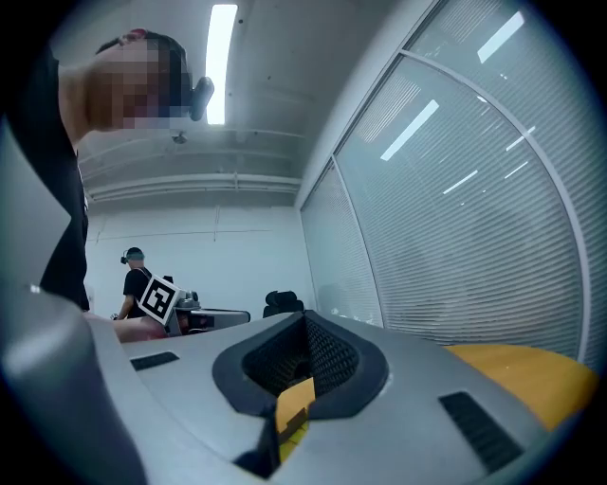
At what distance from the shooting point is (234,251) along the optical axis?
1989 mm

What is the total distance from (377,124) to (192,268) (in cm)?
261.3

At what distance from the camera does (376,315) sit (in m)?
0.899

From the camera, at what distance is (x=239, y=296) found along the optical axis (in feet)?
5.849

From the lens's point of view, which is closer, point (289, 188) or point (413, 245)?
point (413, 245)

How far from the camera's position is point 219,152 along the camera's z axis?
1864 millimetres

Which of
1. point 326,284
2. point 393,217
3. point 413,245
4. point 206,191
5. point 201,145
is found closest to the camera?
point 413,245

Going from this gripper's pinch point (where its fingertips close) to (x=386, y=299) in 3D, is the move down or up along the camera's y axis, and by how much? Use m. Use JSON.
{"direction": "down", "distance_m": 0.345}

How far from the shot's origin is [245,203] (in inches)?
91.99

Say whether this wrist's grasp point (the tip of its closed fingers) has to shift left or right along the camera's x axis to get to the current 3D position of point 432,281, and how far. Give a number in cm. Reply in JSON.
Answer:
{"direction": "right", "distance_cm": 65.8}

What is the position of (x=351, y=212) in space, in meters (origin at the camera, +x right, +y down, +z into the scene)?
(0.398, -0.233, 1.156)

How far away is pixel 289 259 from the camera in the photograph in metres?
2.177

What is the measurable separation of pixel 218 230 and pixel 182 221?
0.664 metres

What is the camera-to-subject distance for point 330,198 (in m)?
1.447

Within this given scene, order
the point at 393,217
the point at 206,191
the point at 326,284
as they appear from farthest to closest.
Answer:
the point at 206,191, the point at 326,284, the point at 393,217

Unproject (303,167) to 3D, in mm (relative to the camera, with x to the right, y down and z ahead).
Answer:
(2, -1102, 2014)

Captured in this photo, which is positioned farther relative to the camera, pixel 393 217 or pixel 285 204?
pixel 285 204

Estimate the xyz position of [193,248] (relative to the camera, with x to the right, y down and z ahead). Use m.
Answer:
(-1.642, 0.123, 1.815)

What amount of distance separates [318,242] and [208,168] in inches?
89.63

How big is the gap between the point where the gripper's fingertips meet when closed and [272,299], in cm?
155.8

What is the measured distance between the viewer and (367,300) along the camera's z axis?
39.06 inches

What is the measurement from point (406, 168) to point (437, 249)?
48.0 centimetres

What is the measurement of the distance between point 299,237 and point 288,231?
238 mm

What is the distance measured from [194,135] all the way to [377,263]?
2.958 m

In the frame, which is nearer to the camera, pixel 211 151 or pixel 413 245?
pixel 413 245

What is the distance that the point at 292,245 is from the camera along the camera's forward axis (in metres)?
2.277

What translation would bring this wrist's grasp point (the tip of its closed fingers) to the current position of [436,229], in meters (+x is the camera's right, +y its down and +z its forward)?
(0.655, -0.105, 0.444)
